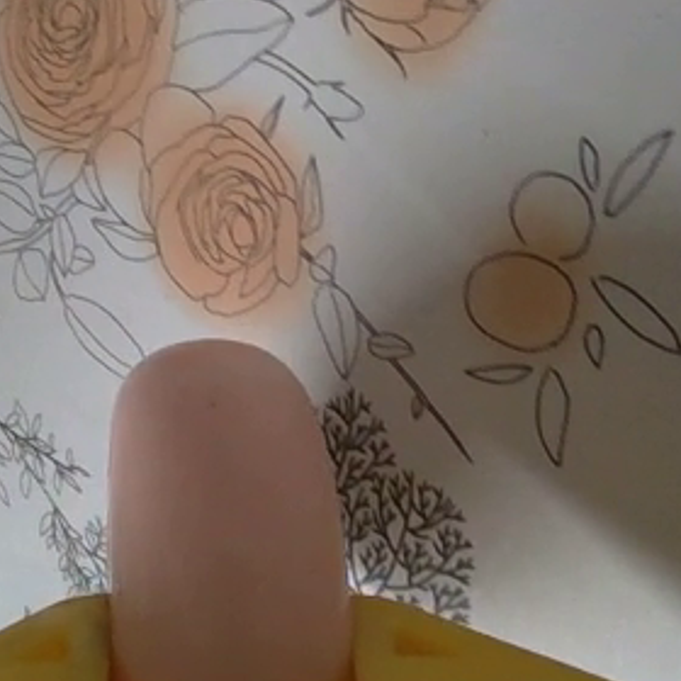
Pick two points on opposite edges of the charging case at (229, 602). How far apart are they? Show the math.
Physical size: about 2.0 cm
Edges: (114, 605), (350, 599)
Apparent size = sqrt((350 - 114)^2 + (605 - 599)^2) = 236 px
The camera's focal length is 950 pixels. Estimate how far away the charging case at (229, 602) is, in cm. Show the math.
Depth = focal length * physical size / apparent size = 950 * 2.0 / 236 = 8.1 cm
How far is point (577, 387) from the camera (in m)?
0.10
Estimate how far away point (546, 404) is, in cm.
10.5
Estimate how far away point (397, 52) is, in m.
0.11
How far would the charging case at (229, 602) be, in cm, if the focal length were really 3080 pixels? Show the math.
Depth = focal length * physical size / apparent size = 3080 * 2.0 / 236 = 26.1 cm
